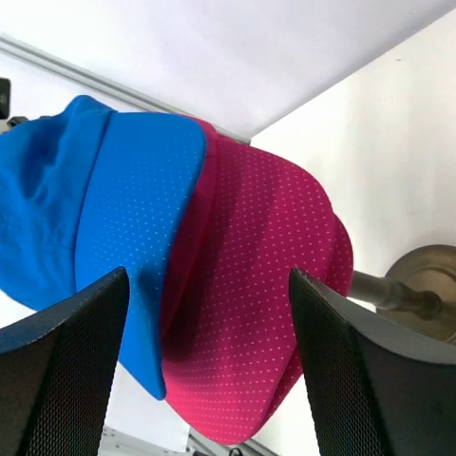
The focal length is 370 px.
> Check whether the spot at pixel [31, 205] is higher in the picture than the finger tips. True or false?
True
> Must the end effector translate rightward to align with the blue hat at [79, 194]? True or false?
False
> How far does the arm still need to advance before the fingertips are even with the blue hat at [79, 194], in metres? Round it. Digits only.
0.07
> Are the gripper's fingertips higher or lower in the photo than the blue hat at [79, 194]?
Lower
